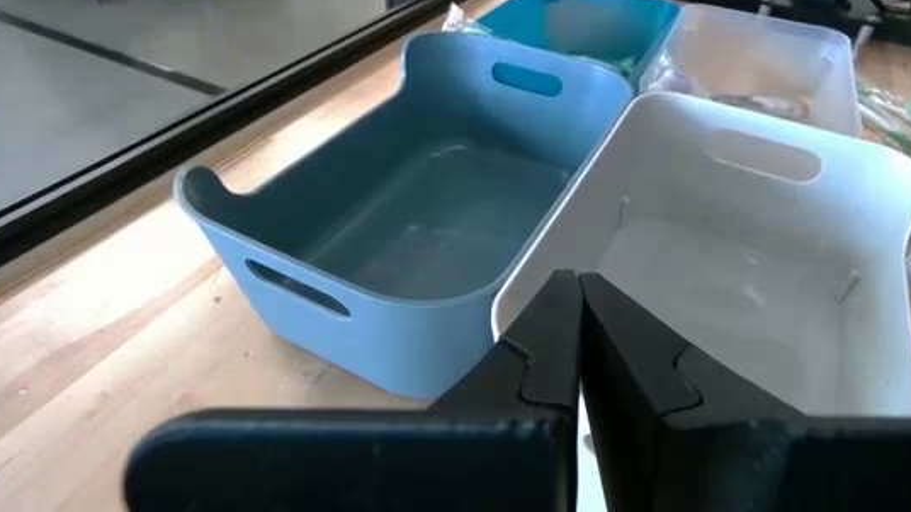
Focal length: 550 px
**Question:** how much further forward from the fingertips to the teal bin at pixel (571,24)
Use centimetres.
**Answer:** 43 centimetres

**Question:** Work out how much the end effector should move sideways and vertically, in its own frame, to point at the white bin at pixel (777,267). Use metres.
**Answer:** right by 0.13 metres and down by 0.08 metres

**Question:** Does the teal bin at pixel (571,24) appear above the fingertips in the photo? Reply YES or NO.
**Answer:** YES

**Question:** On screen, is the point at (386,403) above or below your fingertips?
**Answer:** below

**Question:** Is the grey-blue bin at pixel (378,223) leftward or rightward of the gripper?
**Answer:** left

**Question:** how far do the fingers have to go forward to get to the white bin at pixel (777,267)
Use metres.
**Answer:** 0.18 metres

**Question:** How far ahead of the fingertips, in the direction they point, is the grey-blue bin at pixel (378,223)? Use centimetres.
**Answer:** 20 centimetres

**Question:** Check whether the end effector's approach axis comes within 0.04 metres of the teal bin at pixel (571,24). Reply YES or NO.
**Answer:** NO

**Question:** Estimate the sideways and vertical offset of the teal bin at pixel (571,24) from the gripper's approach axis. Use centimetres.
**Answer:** right by 3 centimetres and up by 4 centimetres

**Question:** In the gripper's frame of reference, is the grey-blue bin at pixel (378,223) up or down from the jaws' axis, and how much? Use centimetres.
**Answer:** down by 6 centimetres

